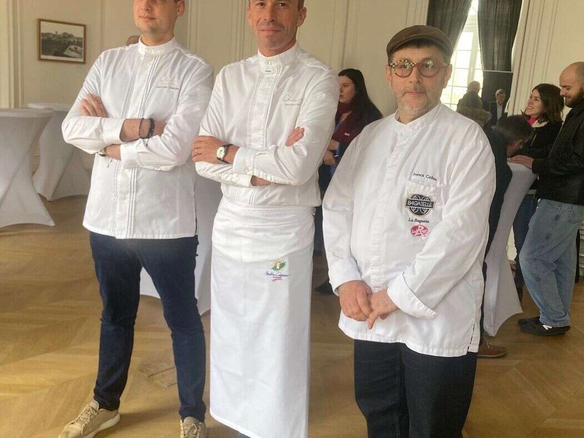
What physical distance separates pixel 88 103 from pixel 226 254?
2.61 ft

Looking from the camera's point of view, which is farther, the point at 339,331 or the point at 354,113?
the point at 354,113

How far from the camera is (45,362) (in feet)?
10.4

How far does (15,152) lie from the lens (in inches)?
229

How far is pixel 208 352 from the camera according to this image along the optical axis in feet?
11.7

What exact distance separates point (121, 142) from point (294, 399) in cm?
108

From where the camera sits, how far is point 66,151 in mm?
7419

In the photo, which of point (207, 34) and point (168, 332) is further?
point (207, 34)

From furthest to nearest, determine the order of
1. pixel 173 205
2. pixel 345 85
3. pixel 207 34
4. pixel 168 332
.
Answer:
pixel 207 34
pixel 345 85
pixel 168 332
pixel 173 205

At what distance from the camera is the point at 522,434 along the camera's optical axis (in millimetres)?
2838

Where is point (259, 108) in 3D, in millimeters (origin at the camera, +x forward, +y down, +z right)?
(2047, -359, -106)

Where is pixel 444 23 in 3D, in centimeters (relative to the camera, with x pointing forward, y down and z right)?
(723, -220, 172)

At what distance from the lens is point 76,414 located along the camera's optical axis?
2686mm

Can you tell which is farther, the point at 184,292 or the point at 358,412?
the point at 358,412

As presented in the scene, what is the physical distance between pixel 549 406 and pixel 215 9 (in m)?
7.24

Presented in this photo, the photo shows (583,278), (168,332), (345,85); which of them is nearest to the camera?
(168,332)

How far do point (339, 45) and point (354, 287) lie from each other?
6090 mm

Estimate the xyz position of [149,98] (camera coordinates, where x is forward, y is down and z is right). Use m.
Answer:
(2.29, -0.44, -0.52)

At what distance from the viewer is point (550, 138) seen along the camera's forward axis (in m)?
4.83

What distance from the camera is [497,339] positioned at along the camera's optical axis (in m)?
4.10

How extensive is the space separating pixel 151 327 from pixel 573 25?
472 centimetres

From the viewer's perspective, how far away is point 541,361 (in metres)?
3.76

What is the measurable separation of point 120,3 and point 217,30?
8.38 ft
